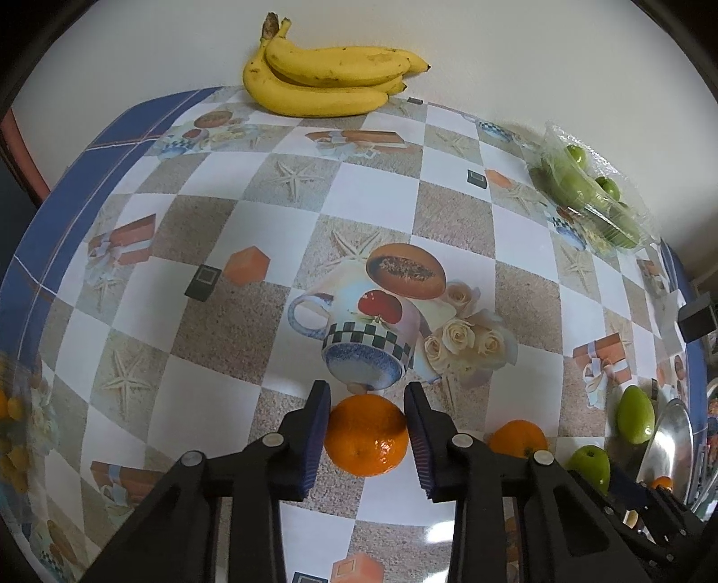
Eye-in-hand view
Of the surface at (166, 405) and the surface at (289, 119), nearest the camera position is the surface at (166, 405).
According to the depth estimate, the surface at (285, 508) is 11.7 centimeters from the camera.
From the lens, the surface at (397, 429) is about 10.8 centimeters away.
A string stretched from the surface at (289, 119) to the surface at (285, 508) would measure 33.5 centimeters.
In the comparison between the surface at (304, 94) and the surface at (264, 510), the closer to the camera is the surface at (264, 510).
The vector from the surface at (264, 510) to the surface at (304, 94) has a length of 32.2 centimeters.
